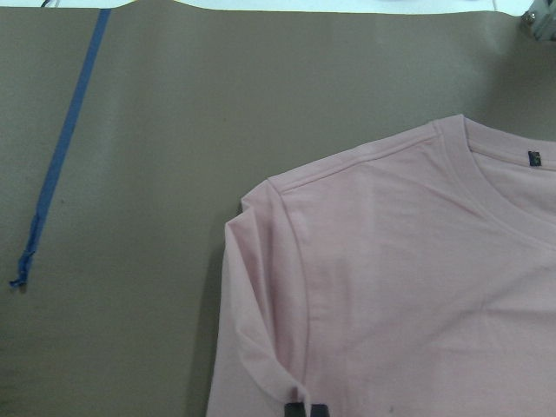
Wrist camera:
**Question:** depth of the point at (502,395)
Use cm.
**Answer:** 23.2

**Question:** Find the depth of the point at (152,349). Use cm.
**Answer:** 24.9

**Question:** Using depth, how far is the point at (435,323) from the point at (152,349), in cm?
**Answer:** 17.5

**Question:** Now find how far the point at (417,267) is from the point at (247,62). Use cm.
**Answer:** 20.9

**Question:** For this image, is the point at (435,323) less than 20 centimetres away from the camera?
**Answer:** nope

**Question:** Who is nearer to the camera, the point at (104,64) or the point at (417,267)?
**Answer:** point at (417,267)

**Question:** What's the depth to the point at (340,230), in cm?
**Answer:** 27.4

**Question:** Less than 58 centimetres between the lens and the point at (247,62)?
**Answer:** yep

